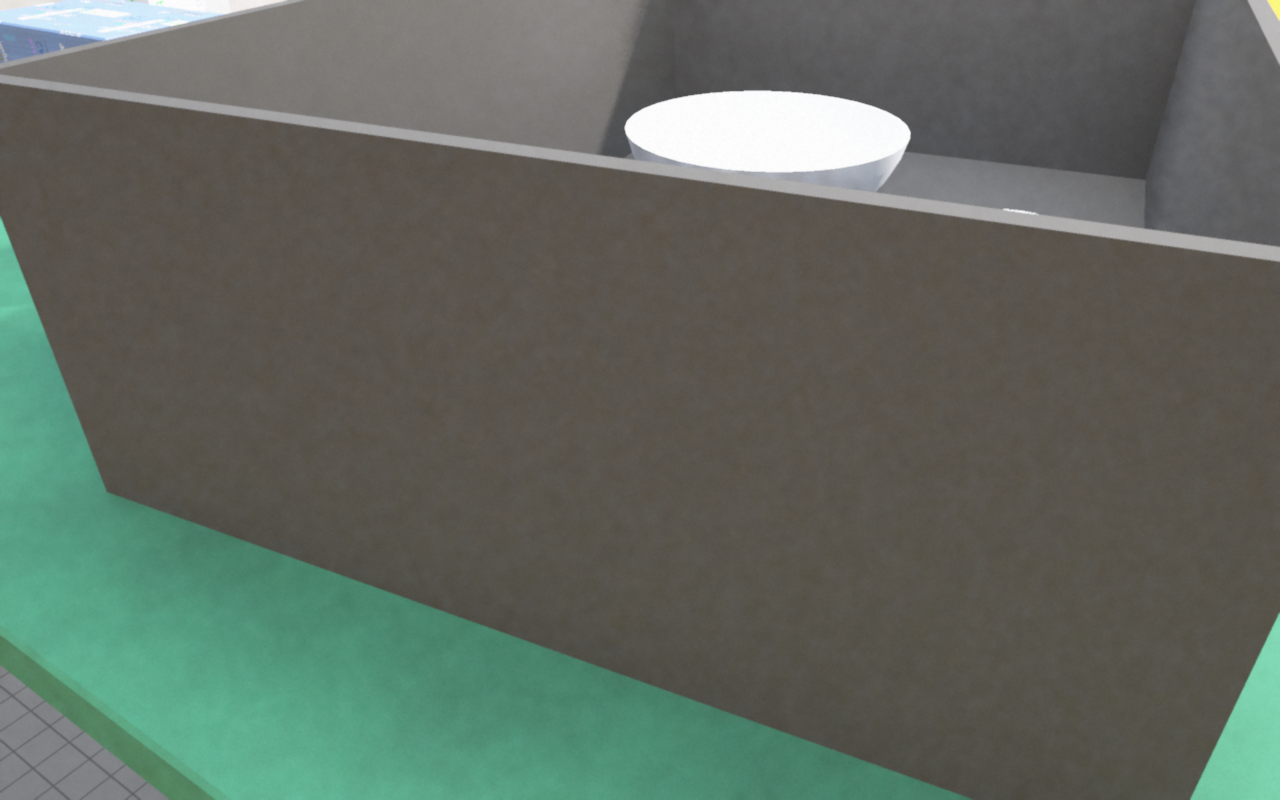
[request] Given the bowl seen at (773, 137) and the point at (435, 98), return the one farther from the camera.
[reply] bowl seen at (773, 137)
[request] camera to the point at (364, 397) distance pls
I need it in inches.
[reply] 11.7
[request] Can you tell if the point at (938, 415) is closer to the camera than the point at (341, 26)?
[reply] Yes
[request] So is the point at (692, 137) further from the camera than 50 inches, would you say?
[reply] No
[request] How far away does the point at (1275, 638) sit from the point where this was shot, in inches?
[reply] 12.6
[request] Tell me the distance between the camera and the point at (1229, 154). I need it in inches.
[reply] 14.0
